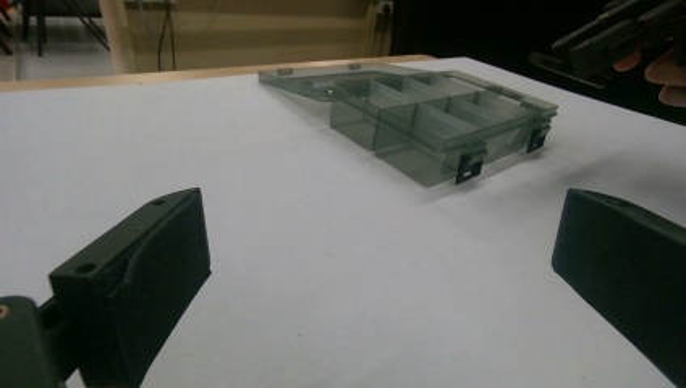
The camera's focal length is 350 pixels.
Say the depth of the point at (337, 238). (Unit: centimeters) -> 20.9cm
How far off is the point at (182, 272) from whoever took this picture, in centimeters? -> 8.2cm
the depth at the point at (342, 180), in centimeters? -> 26.4cm
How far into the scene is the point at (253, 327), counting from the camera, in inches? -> 6.0in
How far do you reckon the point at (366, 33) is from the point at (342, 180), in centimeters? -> 184.8cm
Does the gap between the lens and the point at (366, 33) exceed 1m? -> yes
